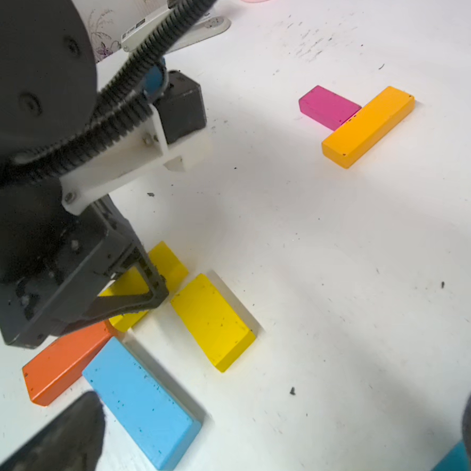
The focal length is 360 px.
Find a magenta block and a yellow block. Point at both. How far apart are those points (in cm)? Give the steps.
Magenta block: pixel (323, 106), depth ≈ 34.7 cm
Yellow block: pixel (391, 106), depth ≈ 32.6 cm
Difference in the image plane ≈ 5.9 cm
Depth difference = 34.7 - 32.6 = 2.1 cm
Distance = sqrt(difference in the image plane^2 + depth difference^2) = sqrt(5.9^2 + 2.1^2) = 6.3 cm
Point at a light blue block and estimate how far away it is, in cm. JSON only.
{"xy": [153, 416], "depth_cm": 21.2}
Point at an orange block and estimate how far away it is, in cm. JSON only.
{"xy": [54, 370], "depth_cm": 24.5}
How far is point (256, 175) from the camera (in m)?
0.330
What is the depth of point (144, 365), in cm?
24.0
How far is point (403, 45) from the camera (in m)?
0.398
